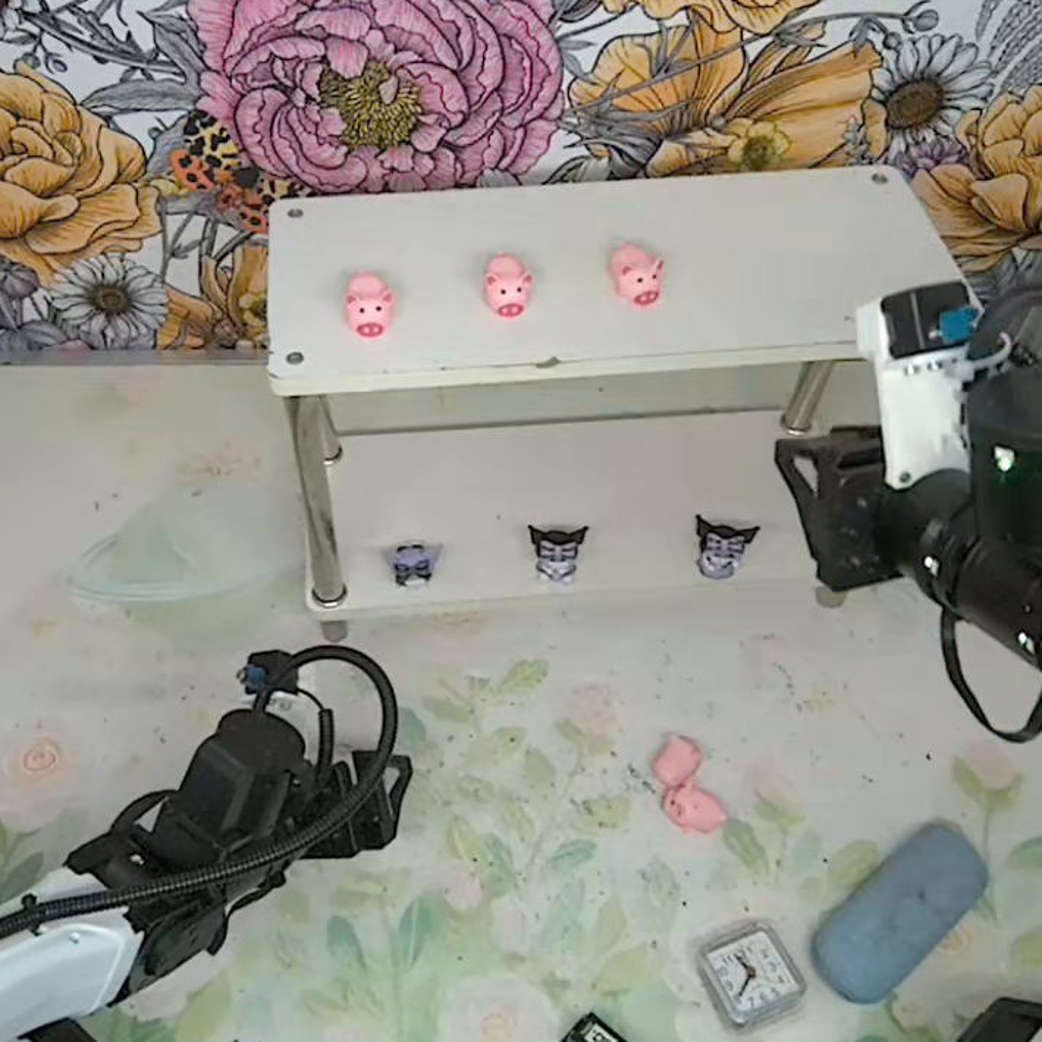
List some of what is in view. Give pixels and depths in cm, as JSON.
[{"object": "black white kuromi toy", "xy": [556, 551], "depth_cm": 93.9}, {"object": "small square white clock", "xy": [755, 978], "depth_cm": 80.5}]
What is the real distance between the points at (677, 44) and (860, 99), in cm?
18.7
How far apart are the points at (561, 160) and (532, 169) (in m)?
0.03
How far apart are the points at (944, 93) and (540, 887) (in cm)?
79.6
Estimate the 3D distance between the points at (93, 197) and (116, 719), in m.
0.51
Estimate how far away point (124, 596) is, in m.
1.03
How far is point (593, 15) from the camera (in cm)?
97.0
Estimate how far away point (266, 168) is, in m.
1.08
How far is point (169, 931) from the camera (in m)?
0.63
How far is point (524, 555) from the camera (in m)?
0.96
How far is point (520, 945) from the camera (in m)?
0.84
